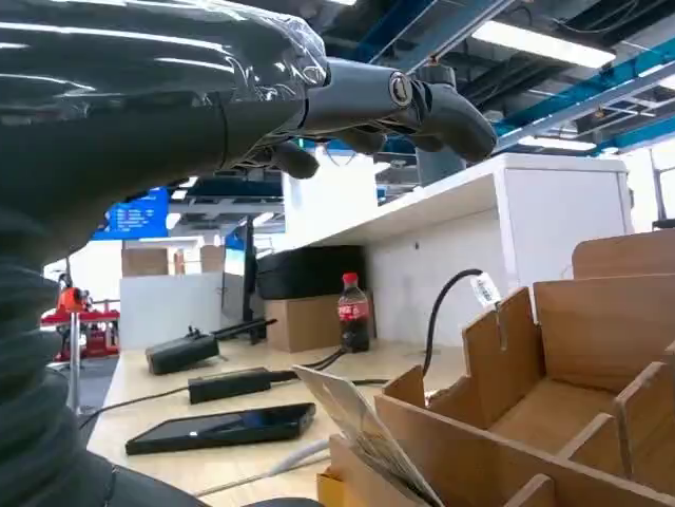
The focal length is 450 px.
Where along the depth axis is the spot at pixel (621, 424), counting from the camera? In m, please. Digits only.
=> 0.110
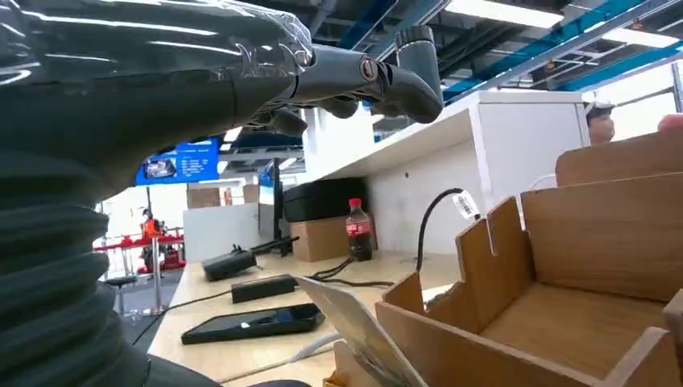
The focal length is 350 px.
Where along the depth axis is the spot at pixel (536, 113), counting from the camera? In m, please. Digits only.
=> 0.446
